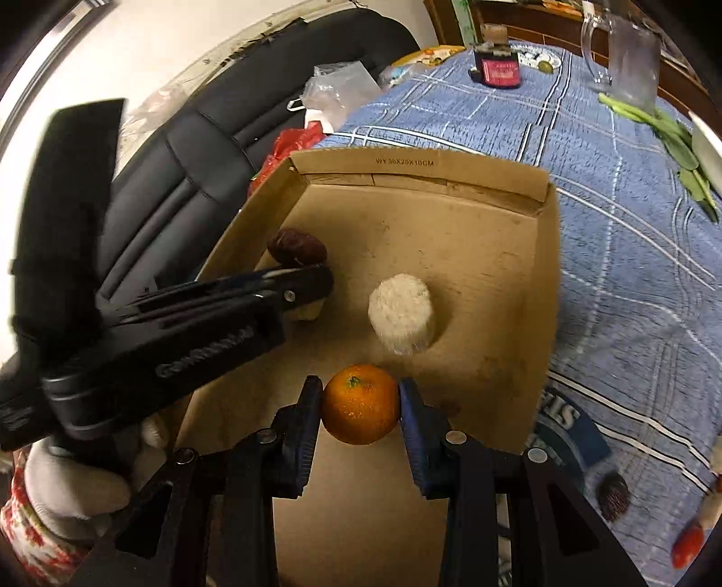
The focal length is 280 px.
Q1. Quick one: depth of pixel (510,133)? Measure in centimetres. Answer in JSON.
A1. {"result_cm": 17.3}

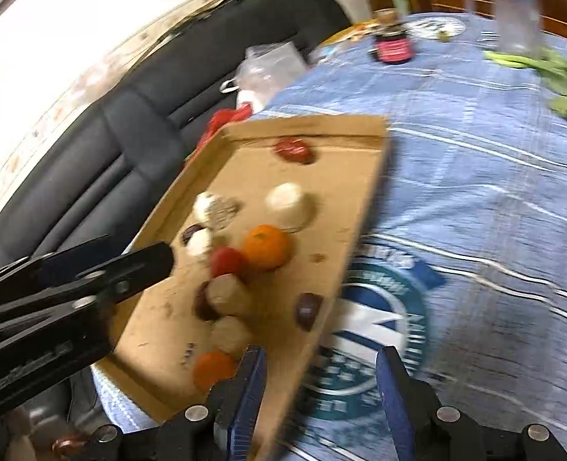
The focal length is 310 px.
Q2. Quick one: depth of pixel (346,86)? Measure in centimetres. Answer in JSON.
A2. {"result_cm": 40.5}

